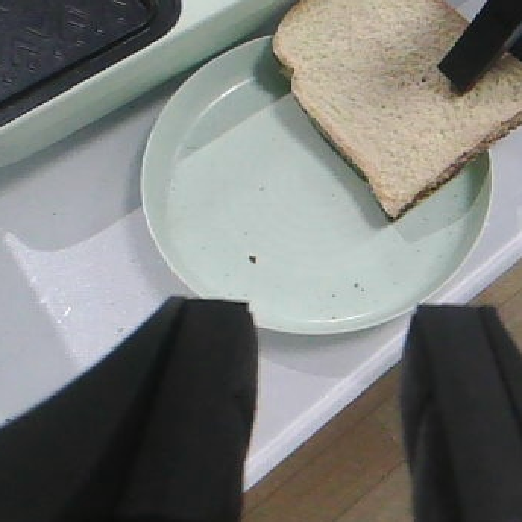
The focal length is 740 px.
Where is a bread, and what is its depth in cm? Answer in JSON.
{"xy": [360, 44], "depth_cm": 42.1}
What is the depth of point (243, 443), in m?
0.09
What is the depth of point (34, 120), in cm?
36.6
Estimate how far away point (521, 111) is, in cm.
39.1
